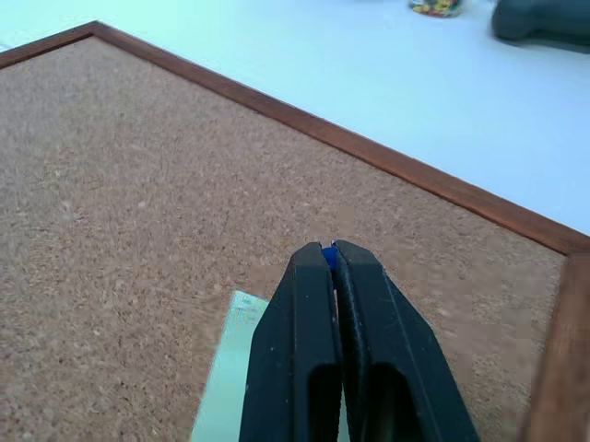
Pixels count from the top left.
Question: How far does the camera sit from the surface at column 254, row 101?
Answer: It's about 23.5 centimetres away.

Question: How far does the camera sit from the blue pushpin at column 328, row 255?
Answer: It's about 9.2 centimetres away.

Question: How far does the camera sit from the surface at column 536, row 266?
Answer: It's about 16.2 centimetres away.

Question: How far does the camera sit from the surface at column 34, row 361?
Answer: It's about 12.6 centimetres away.

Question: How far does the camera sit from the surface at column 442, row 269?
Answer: It's about 15.9 centimetres away.

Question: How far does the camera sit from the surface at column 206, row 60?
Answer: It's about 27.4 centimetres away.

